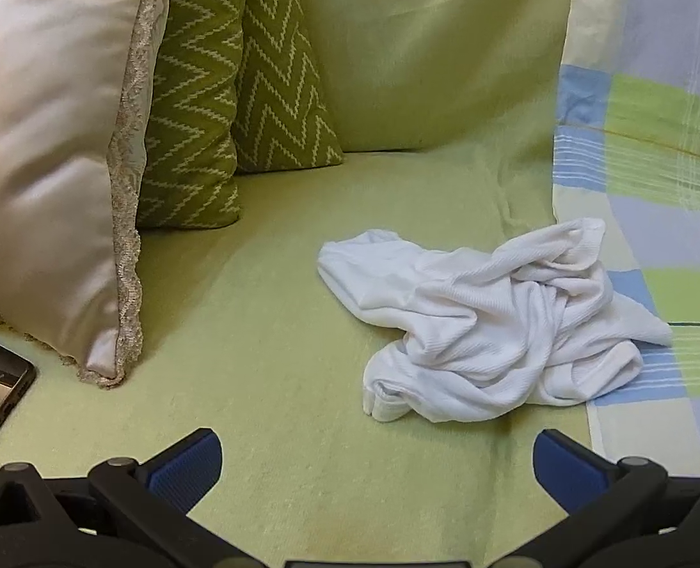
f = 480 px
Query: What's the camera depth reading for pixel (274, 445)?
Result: The camera sees pixel (274, 445) at a depth of 24.1 centimeters.
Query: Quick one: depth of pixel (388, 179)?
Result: Looking through the camera, pixel (388, 179) is about 53.0 centimeters away.
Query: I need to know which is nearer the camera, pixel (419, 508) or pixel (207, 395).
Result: When pixel (419, 508) and pixel (207, 395) are compared by distance to the camera, the closer is pixel (419, 508).
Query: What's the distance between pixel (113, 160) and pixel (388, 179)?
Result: The distance of pixel (113, 160) from pixel (388, 179) is about 31.8 centimeters.
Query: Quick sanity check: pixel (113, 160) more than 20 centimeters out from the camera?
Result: Yes.
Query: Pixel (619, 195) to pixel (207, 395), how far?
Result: The estimated distance from pixel (207, 395) to pixel (619, 195) is 43.9 centimeters.
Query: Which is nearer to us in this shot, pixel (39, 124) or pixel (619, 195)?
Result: Of pixel (39, 124) and pixel (619, 195), the one in front from the camera's view is pixel (39, 124).
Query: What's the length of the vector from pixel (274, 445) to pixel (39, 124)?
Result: The direct distance between pixel (274, 445) and pixel (39, 124) works out to 25.3 centimeters.
